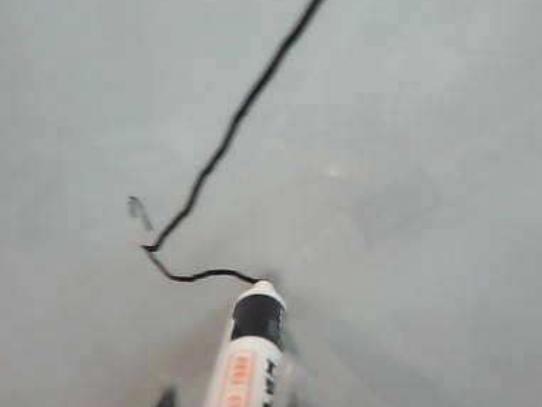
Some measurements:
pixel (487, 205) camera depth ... 14.6 centimetres
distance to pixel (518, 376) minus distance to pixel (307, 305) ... -3.1 centimetres
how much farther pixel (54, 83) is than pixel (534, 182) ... 7.8 centimetres
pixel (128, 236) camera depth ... 22.9 centimetres
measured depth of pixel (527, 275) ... 14.8 centimetres
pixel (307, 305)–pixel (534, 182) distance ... 8.0 centimetres
